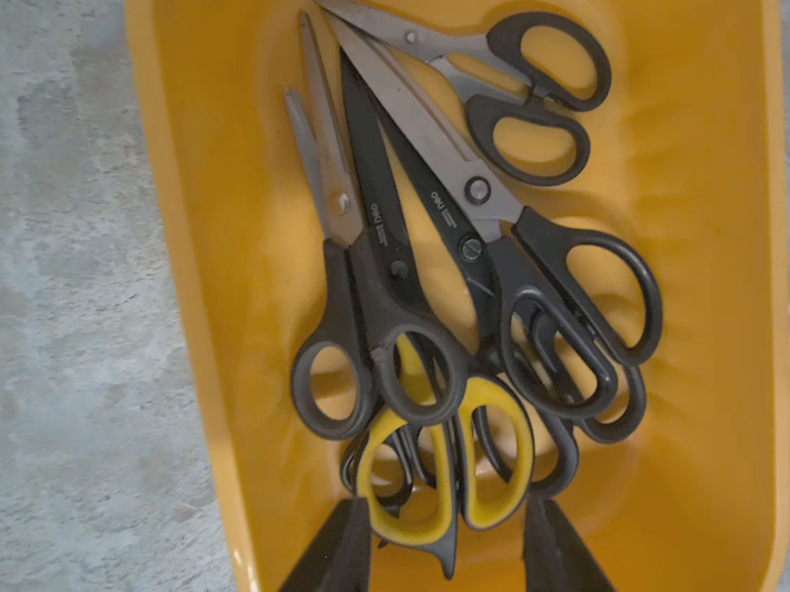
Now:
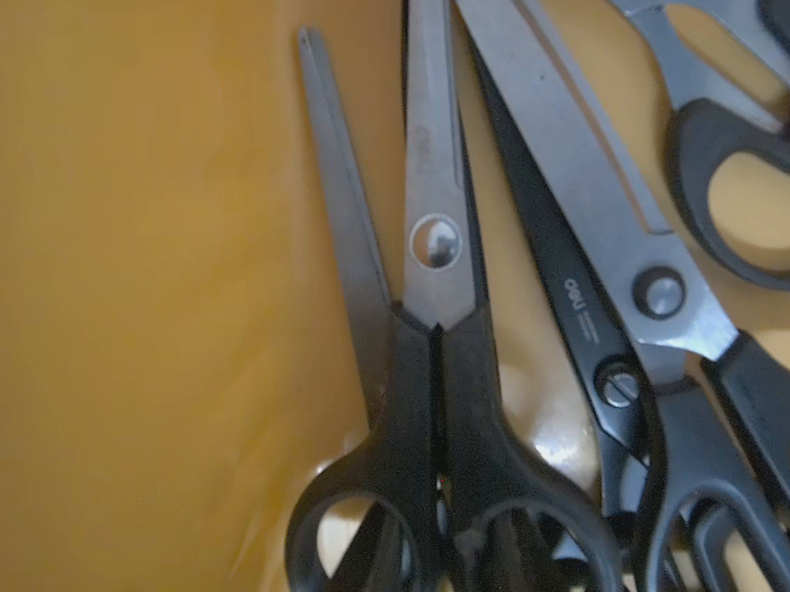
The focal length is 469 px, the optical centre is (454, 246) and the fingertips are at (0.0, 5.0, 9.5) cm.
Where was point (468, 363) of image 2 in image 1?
[362, 258]
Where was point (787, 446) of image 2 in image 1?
[560, 261]
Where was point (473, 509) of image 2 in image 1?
[379, 337]
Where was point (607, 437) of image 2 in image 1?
[477, 291]
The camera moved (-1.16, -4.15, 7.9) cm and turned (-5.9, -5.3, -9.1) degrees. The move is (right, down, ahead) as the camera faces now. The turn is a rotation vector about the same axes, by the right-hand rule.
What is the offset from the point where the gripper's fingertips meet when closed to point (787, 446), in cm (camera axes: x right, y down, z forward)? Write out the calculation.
Same point in image 1: (560, 261)
Lens distortion: small
With the camera's turn undone = (560, 261) rotated by (5.9, 5.3, 9.1) degrees = (607, 233)
Parallax in y = 233 - 446 = -213 px
Pixels from centre = 233 - 246 = -13 px
Depth = (focal length * move down - pixels from centre * move ahead) / parallax = (469 * (-4.15) - (-13) * 7.9) / (-213) = (-1946.35 - (-102.7)) / (-213) = -1843.65 / (-213) = 8.7 cm
Right of the camera ~ 6.2 cm
Down from the camera ~ 3.5 cm
Offset = (right, down, depth) - fingertips = (6.2, 3.5, 8.7) - (0.0, 5.0, 9.5) = (6.2, -1.5, -0.8) cm
Would the fingertips close on that exact spot? no
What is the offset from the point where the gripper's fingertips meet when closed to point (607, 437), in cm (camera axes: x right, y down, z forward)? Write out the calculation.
Same point in image 1: (477, 291)
Lens distortion: small
With the camera's turn undone = (477, 291) rotated by (5.9, 5.3, 9.1) degrees = (517, 249)
Parallax in y = 249 - 437 = -188 px
Pixels from centre = 249 - 246 = 3 px
Depth = (focal length * move down - pixels from centre * move ahead) / parallax = (469 * (-4.15) - 3 * 7.9) / (-188) = (-1946.35 - 23.7) / (-188) = -1970.05 / (-188) = 10.5 cm
Right of the camera ~ 3.4 cm
Down from the camera ~ 4.0 cm
Offset = (right, down, depth) - fingertips = (3.4, 4.0, 10.5) - (0.0, 5.0, 9.5) = (3.4, -1.0, 1.0) cm
Would the fingertips close on that exact spot? maybe
